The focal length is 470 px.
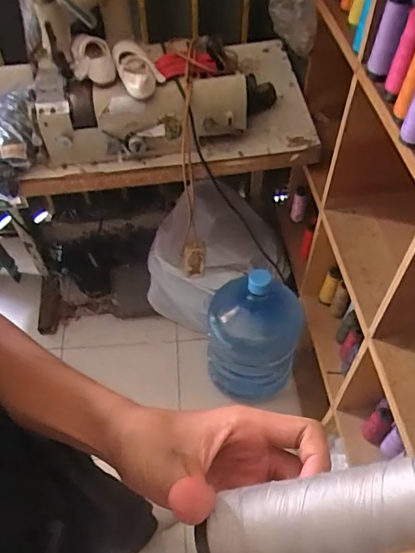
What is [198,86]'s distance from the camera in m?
1.032

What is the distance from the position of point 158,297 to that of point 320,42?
2.811ft

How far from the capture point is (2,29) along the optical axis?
1.293m

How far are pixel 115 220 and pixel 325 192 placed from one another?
0.861m

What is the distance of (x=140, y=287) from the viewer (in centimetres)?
167.0

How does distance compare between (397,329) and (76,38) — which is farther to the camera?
(76,38)

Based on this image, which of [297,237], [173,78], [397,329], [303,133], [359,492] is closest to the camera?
[359,492]

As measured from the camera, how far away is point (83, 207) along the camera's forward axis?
1.877 m

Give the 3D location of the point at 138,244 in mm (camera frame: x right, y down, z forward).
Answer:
(-251, -112, 1699)

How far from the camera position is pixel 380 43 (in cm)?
75.1

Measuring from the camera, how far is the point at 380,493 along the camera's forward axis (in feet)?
0.618

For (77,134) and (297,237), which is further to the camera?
(297,237)

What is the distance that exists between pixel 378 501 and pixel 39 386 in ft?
0.788

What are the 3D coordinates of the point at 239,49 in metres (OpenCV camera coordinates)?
(0.084, -0.612, 1.339)

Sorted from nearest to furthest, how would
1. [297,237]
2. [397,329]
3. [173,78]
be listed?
1. [397,329]
2. [173,78]
3. [297,237]

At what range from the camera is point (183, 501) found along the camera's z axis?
0.198m

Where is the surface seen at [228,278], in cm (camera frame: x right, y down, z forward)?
(6.0, 1.0, 140.4)

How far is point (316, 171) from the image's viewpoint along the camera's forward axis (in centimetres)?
110.8

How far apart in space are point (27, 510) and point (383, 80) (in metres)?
0.786

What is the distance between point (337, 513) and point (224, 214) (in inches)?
53.29

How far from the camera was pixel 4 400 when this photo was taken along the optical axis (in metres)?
0.338

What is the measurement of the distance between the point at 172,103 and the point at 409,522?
3.259 feet

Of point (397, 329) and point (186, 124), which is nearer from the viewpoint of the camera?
point (397, 329)
